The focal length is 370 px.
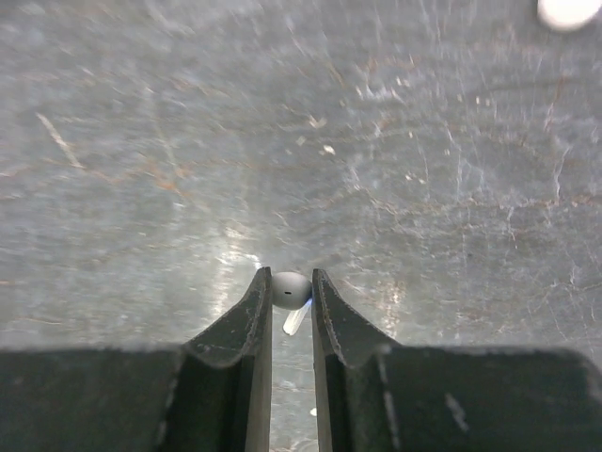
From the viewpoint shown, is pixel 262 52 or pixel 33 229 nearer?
pixel 262 52

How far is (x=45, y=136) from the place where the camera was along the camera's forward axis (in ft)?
1.04

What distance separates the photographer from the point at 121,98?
310mm

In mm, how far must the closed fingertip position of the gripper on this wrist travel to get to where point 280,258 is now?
141

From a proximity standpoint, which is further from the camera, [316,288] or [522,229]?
[522,229]

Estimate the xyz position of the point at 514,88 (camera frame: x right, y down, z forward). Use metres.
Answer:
(0.160, -0.103, 0.272)

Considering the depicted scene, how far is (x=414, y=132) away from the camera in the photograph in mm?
280

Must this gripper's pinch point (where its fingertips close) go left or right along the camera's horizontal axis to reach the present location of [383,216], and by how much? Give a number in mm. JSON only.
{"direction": "right", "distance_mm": 66}

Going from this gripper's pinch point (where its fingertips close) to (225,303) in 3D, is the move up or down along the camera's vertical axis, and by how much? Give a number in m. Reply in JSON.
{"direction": "down", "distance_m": 0.041}

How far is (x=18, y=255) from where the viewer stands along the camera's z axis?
318mm

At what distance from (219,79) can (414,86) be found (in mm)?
155

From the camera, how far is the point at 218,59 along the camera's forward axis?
301 mm

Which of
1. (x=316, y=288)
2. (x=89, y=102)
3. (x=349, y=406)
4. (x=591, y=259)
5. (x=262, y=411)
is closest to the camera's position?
(x=349, y=406)

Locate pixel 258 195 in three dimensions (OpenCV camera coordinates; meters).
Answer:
(-0.033, -0.025, 0.293)

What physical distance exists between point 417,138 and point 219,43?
17.8 centimetres

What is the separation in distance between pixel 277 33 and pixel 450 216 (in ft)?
0.65

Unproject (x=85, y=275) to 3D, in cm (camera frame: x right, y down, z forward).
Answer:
(-18.2, 4.1, 31.0)

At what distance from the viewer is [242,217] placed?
0.966 ft

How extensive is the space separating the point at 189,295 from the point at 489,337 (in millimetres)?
232

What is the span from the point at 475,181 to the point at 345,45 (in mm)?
145

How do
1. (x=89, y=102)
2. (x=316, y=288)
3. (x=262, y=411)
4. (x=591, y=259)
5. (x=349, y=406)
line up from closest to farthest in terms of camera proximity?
(x=349, y=406) < (x=262, y=411) < (x=316, y=288) < (x=591, y=259) < (x=89, y=102)

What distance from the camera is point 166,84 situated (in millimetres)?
306

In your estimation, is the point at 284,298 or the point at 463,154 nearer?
the point at 284,298

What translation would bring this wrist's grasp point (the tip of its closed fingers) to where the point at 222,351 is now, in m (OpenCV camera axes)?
(-0.013, 0.004, -0.076)

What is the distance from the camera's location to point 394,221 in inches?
11.01

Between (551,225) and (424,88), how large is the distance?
0.14 metres

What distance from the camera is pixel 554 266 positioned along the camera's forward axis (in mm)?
265
